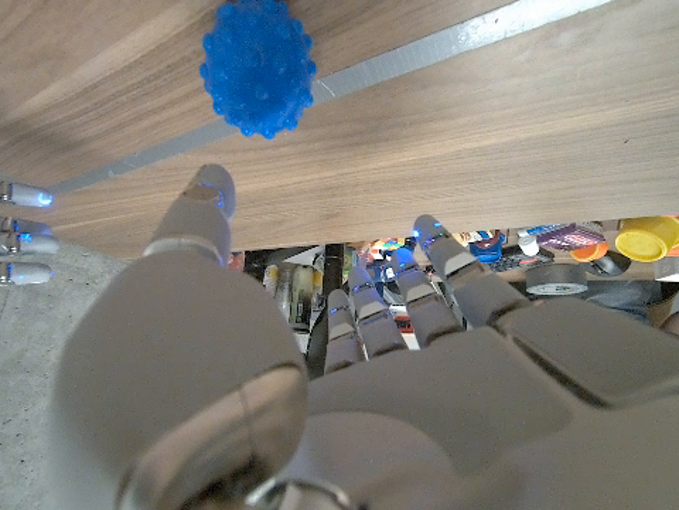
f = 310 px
Quick check: how far is the surface at (519,237) from the ball at (258,67) in m?
Answer:
0.836 m.
Tell me the distance from the camera to the ball at (258,67). Answer in m.
Answer:
0.164 m.
distance from camera to the surface at (345,102) in m?
Answer:
0.254 m.
Say the depth of the surface at (355,148). Answer in m.
Answer:
0.304 m.
